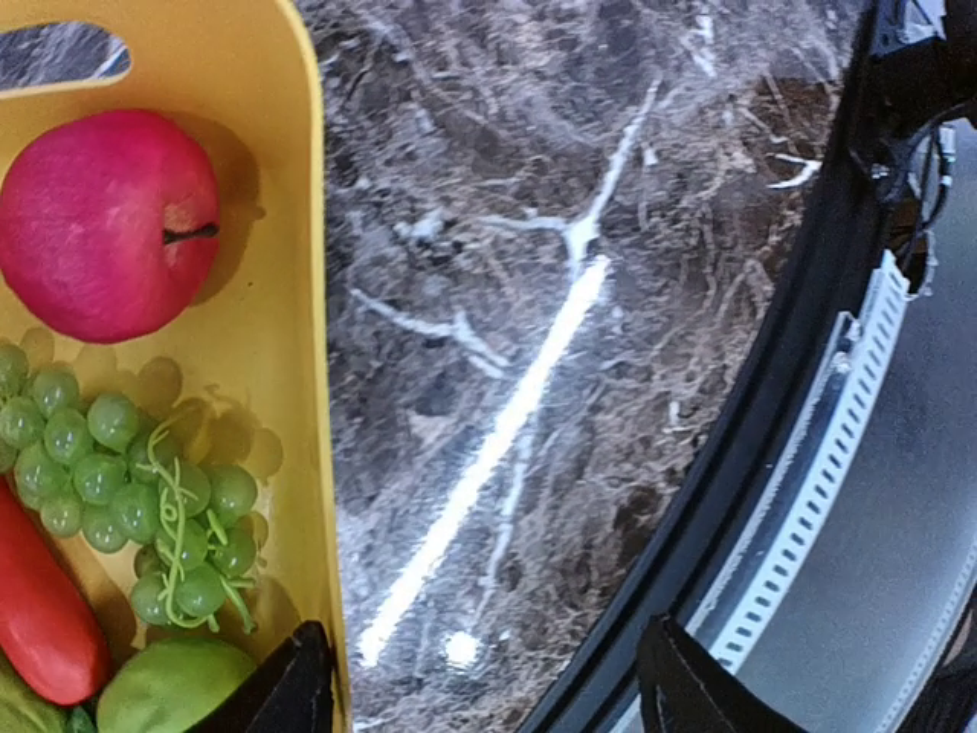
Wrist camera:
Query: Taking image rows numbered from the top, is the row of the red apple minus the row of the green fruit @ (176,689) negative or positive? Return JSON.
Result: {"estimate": "negative"}
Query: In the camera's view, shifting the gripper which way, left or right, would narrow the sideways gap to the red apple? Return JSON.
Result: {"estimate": "left"}
